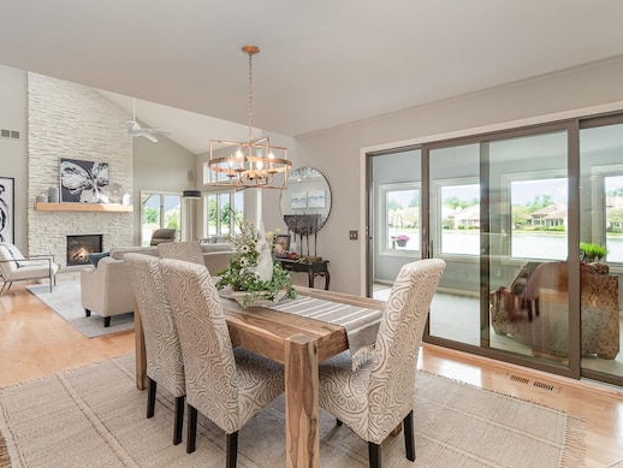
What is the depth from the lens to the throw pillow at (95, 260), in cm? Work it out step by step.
Edge pixels: (87, 256), (109, 256)
Actual size parallel to the image plane ≈ 27.9 cm
Size in pixels = 109 - 87 = 22 px
Focal length ≈ 350 px
Depth = focal length · actual size / size in pixels = 350 · 27.9 / 22 = 443.9 cm
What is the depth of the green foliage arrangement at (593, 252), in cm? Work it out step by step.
Edge pixels: (579, 252), (607, 252)
Actual size parallel to the image plane ≈ 22.8 cm
Size in pixels = 607 - 579 = 28 px
Depth = focal length · actual size / size in pixels = 350 · 22.8 / 28 = 285.0 cm
